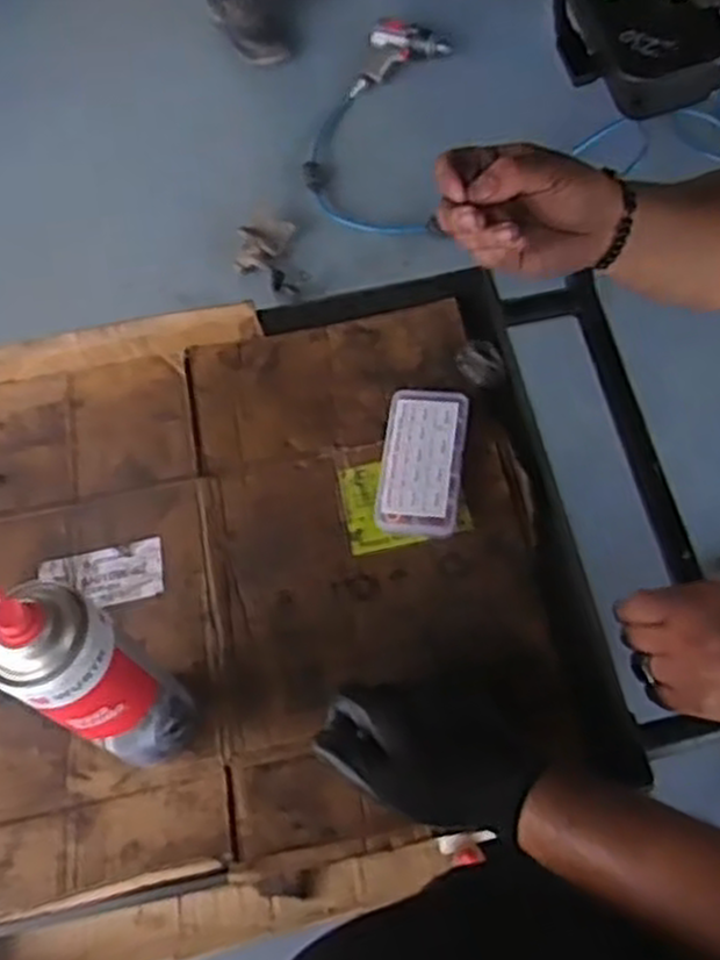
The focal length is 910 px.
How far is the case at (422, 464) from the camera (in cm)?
74.5
